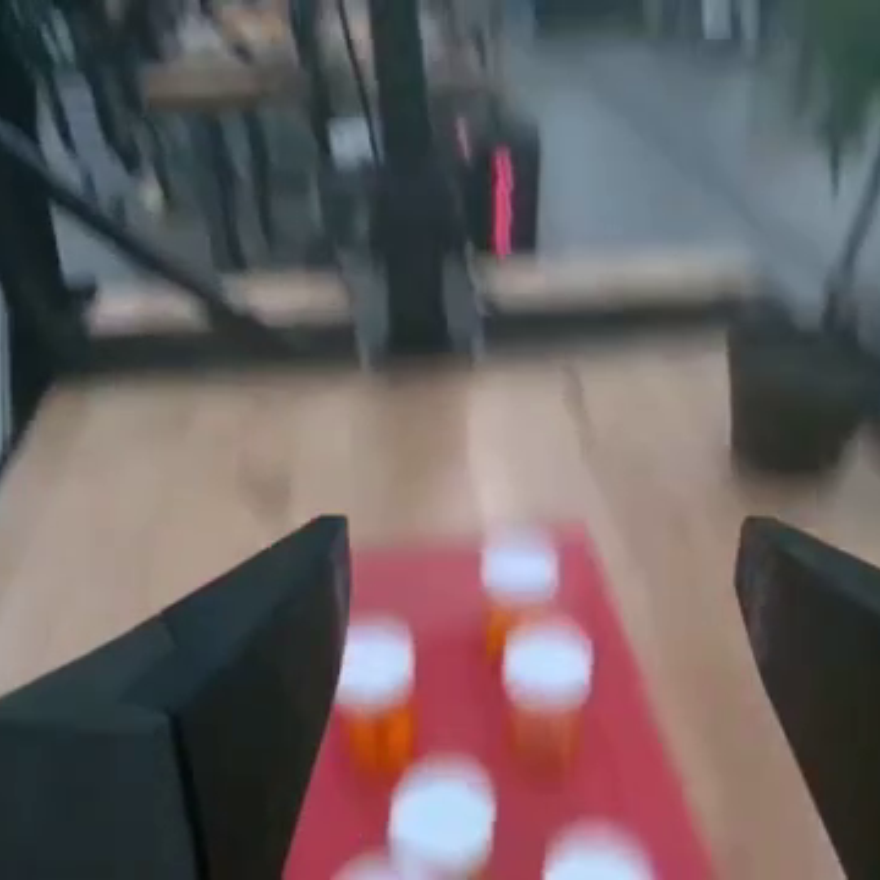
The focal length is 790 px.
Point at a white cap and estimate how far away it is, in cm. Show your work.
Pixel: (443, 803)
Edge pixels: (389, 815), (495, 815)
Apparent span = 495 − 389 = 106 px
True span ≈ 4.2 cm
Depth = focal length × true span ÷ apparent span = 790 × 4.2 ÷ 106 = 31.3 cm
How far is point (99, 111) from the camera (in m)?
1.966
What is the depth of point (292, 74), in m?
1.891
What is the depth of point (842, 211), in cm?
325.8
